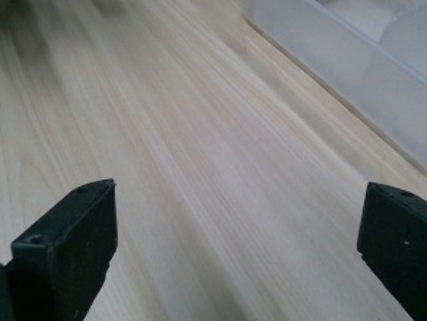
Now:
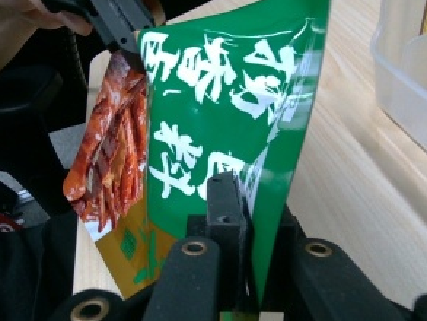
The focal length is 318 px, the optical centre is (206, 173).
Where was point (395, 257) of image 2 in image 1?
[267, 131]
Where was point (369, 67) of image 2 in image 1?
out of view
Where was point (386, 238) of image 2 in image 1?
[259, 118]
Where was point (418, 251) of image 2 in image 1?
[284, 125]
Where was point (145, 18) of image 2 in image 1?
moved
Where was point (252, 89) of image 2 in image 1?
out of view
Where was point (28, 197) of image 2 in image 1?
out of view
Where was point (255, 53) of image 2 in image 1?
out of view
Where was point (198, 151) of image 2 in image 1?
out of view
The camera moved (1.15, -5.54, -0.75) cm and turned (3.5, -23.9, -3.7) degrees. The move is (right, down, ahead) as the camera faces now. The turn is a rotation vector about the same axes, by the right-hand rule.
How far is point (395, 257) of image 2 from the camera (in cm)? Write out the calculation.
In image 1: (267, 131)
Lens distortion: small
Without the rotation = (267, 131) rotated by (-3.5, 23.9, 3.7) degrees = (428, 154)
Parallax in y = 154 - 257 = -103 px
Pixels from centre = 154 - 173 = -19 px
Depth = (focal length × move down - pixels from centre × move ahead) / parallax = (318 × (-5.54) - (-19) × (-0.75)) / (-103) = (-1761.72 - 14.25) / (-103) = -1775.97 / (-103) = 17.2 cm
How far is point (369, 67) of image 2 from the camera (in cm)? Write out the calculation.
In image 1: out of view, so can't triangulate
Estimated depth ≈ 26.6 cm
